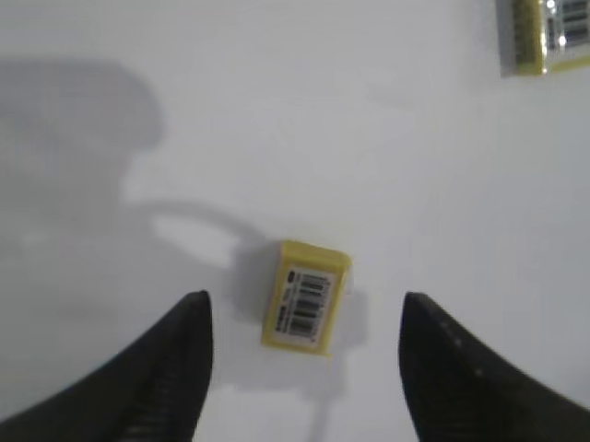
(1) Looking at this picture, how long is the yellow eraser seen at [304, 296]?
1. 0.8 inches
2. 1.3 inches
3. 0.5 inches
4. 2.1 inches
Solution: 2.
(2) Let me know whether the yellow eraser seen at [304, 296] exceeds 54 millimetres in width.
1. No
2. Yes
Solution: 1.
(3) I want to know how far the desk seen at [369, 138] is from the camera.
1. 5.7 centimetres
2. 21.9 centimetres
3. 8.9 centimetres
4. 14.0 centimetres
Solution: 4.
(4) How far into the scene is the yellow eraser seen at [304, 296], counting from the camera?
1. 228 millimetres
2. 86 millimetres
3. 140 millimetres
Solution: 3.
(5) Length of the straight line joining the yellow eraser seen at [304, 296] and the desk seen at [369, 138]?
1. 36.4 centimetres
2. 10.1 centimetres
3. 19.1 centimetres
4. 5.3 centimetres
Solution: 4.
